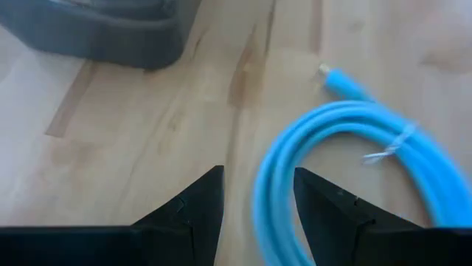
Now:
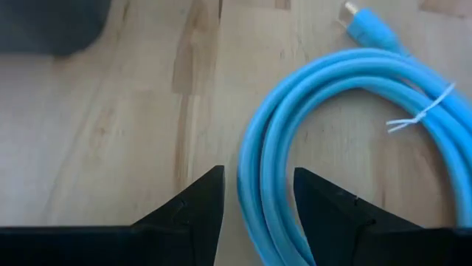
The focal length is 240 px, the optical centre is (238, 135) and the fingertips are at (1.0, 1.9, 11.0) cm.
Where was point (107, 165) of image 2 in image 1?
[173, 155]
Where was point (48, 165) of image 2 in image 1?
[129, 152]
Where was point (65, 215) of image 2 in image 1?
[134, 199]
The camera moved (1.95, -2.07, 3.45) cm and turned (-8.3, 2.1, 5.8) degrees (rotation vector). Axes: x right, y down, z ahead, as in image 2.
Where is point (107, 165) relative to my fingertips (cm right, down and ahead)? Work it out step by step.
Match in image 1: (173, 155)
Lens distortion: small
With the camera's turn undone = (173, 155) rotated by (8.3, -2.1, -5.8) degrees = (164, 127)
Parallax in x = 164 - 107 = 57 px
Pixels from centre = 164 - 238 = -74 px
Depth = (focal length * move right - pixels from centre * move ahead) / parallax = (240 * 1.95 - (-74) * 3.45) / 57 = (468 - (-255.3)) / 57 = 723.3 / 57 = 12.7 cm
Right of the camera = (x - centre x) * depth / focal length = (107 - 238) * 12.7 / 240 = -6.9 cm
Down from the camera = (y - centre y) * depth / focal length = (165 - 135) * 12.7 / 240 = 1.6 cm
Offset = (right, down, depth) - fingertips = (-6.9, 1.6, 12.7) - (1.0, 1.9, 11.0) = (-7.9, -0.3, 1.7) cm
Would closing now pinch that exact spot? no
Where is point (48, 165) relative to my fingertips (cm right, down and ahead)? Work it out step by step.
Match in image 1: (129, 152)
Lens distortion: small
With the camera's turn undone = (129, 152) rotated by (8.3, -2.1, -5.8) degrees = (119, 129)
Parallax in x = 119 - 48 = 71 px
Pixels from centre = 119 - 238 = -119 px
Depth = (focal length * move right - pixels from centre * move ahead) / parallax = (240 * 1.95 - (-119) * 3.45) / 71 = (468 - (-410.55)) / 71 = 878.55 / 71 = 12.4 cm
Right of the camera: about -10.0 cm
Down from the camera: about 1.6 cm
Offset = (right, down, depth) - fingertips = (-10.0, 1.6, 12.4) - (1.0, 1.9, 11.0) = (-11.0, -0.3, 1.4) cm
Would closing now pinch that exact spot? no
